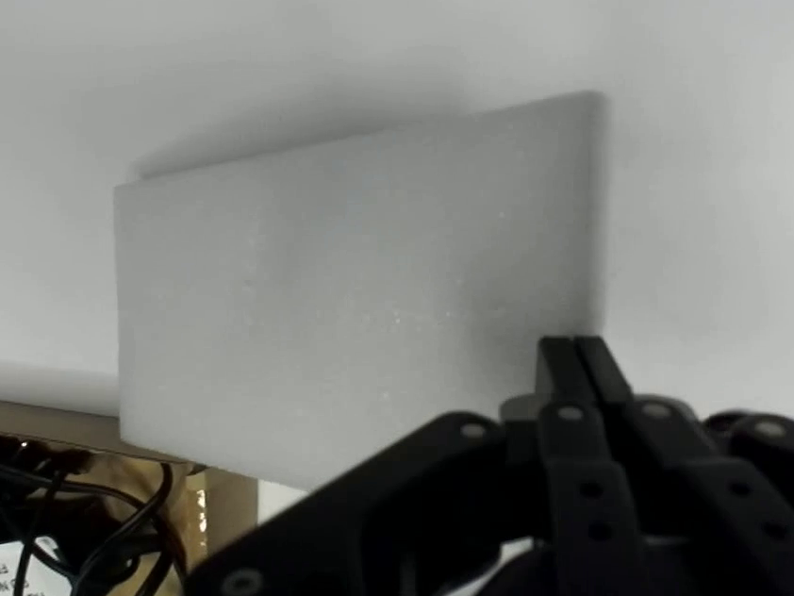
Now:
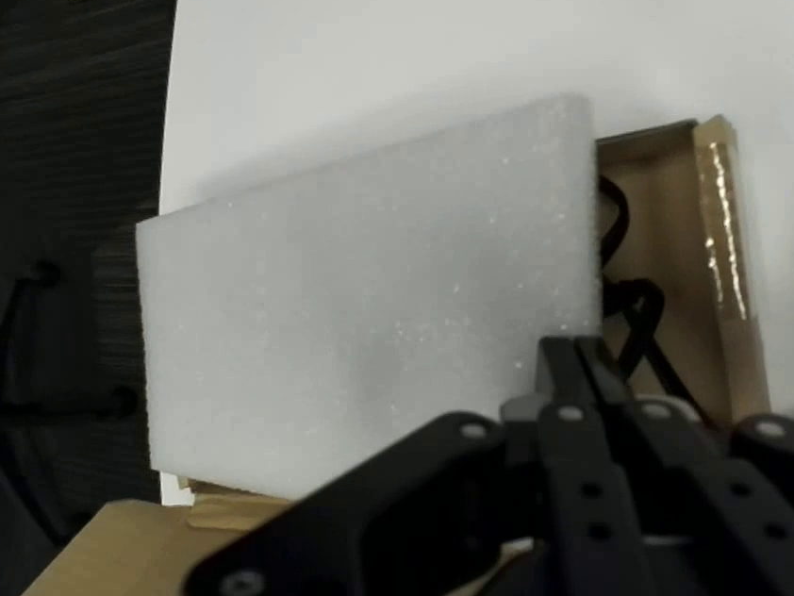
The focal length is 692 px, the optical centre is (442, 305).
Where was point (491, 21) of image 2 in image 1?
[92, 295]
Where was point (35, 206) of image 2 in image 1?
out of view
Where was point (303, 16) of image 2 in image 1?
out of view
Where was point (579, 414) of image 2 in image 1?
on the gripper
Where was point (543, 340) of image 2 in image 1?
on the gripper
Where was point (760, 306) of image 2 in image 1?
hidden
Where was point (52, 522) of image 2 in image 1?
out of view
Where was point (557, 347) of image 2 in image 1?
on the gripper
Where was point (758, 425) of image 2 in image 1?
on the gripper
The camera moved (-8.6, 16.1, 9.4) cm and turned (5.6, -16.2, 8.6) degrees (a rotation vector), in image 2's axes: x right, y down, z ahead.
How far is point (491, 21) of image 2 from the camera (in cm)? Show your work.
Same point in image 1: (92, 295)
Lens distortion: small
Without the rotation = (92, 295) rotated by (-5.6, 16.2, -8.6) degrees = (317, 395)
Disparity in y = 395 − 21 = 374 px
Pixels from centre = 395 − 305 = 90 px
Depth = (focal length × move down − pixels from centre × move ahead) ÷ disparity = (692 × 16.1 − 90 × 9.4) ÷ 374 = (11141.2 − 846) ÷ 374 = 10295.2 ÷ 374 = 27.5 cm
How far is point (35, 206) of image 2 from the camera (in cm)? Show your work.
Same point in image 1: out of view, so can't triangulate
Depth by eye ≈ 169.8 cm
